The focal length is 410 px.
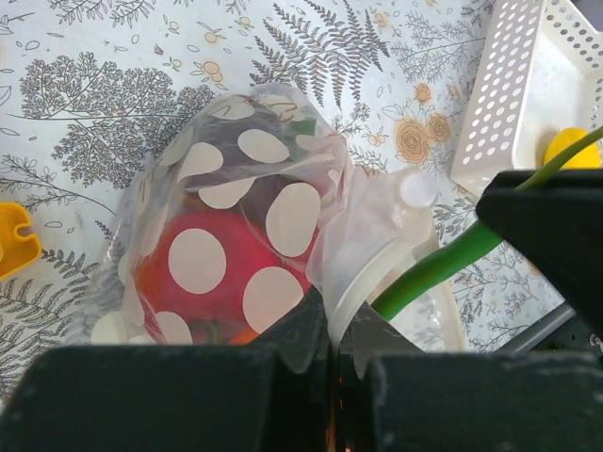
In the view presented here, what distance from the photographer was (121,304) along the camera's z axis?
0.27m

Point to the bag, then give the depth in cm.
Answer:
(252, 217), 20.5 cm

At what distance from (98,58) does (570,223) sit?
0.961ft

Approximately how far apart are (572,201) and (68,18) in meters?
0.31

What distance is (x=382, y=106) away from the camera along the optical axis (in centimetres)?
37.8

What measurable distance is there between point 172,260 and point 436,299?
26.6 cm

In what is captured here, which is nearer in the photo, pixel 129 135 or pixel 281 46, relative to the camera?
pixel 129 135

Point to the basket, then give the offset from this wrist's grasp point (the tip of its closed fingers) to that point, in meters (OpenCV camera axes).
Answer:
(504,103), offset (0.179, -0.137, 0.216)

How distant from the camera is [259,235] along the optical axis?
20.2cm

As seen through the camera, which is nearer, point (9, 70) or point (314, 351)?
point (314, 351)

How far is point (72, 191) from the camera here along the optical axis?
0.27m

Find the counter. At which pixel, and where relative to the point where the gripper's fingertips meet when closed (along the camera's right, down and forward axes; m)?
(109,85), offset (-0.139, -0.114, 0.134)

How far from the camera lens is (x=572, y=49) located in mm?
502

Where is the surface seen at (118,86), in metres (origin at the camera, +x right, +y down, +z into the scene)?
(-0.122, -0.094, 0.284)

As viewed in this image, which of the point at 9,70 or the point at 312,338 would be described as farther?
the point at 9,70

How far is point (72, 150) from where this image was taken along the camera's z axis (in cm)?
26.9

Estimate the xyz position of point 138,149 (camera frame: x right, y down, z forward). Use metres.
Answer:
(-0.109, -0.052, 0.285)

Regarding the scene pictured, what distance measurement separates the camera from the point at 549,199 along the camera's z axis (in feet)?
0.42

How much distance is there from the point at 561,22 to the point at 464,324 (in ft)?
1.31

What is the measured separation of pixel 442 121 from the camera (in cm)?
41.0
